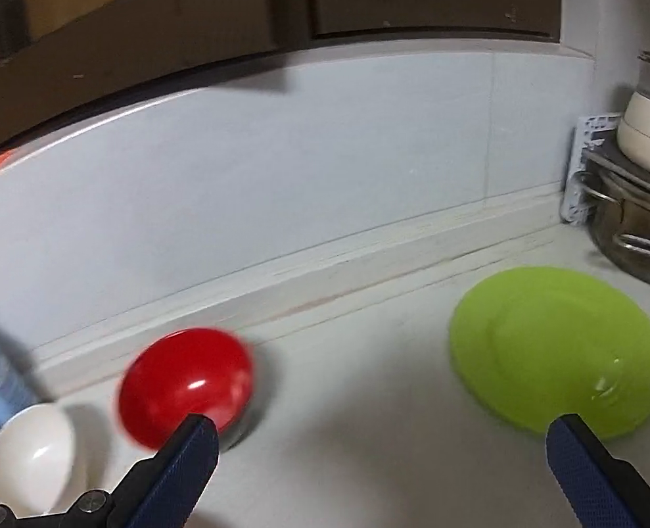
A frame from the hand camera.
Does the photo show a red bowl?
Yes.
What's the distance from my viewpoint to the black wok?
There isn't a black wok in this view.
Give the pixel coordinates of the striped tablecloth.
The camera can't see the striped tablecloth from here.
